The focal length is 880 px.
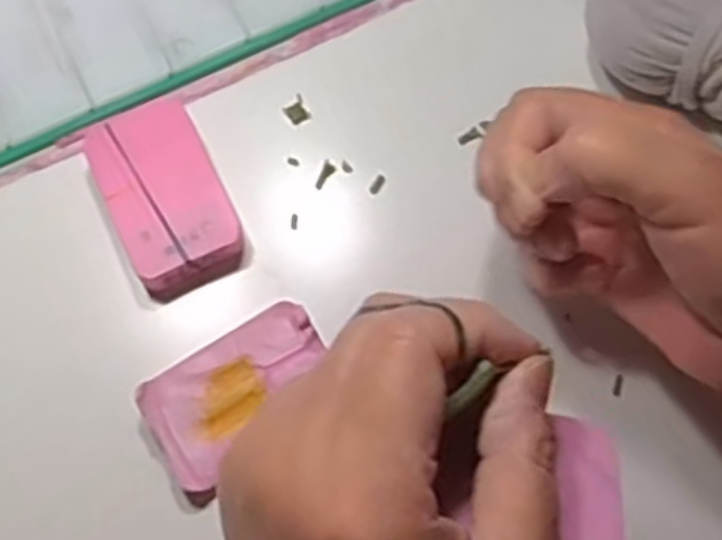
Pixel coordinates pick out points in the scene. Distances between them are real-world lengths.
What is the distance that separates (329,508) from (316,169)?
0.638 feet

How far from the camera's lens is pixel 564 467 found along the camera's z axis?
0.255 meters

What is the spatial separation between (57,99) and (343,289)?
151 mm

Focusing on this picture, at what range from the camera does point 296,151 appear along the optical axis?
377mm

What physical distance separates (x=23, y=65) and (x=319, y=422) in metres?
0.246

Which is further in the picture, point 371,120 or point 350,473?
point 371,120

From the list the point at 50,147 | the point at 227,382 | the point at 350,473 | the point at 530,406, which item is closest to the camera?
the point at 350,473

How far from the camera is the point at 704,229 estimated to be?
25.2cm

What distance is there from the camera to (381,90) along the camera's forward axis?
0.386m

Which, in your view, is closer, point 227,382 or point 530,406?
point 530,406

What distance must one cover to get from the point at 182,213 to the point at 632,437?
7.57 inches

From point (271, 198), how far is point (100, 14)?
119 mm

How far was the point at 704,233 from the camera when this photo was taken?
253 mm

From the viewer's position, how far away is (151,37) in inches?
15.04

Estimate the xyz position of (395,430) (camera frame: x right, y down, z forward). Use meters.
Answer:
(0.007, 0.035, 0.207)

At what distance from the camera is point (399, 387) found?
0.210 metres

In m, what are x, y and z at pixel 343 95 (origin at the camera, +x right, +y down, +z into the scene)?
(-0.008, -0.079, 0.384)

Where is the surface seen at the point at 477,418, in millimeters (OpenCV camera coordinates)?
(29, 36, 235)

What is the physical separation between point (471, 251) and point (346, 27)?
12.1cm

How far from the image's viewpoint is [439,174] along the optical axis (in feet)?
1.225

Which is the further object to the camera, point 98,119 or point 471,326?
point 98,119

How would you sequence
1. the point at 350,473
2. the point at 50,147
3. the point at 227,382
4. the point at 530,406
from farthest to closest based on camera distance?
the point at 50,147 > the point at 227,382 > the point at 530,406 > the point at 350,473

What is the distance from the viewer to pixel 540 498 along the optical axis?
22.6cm
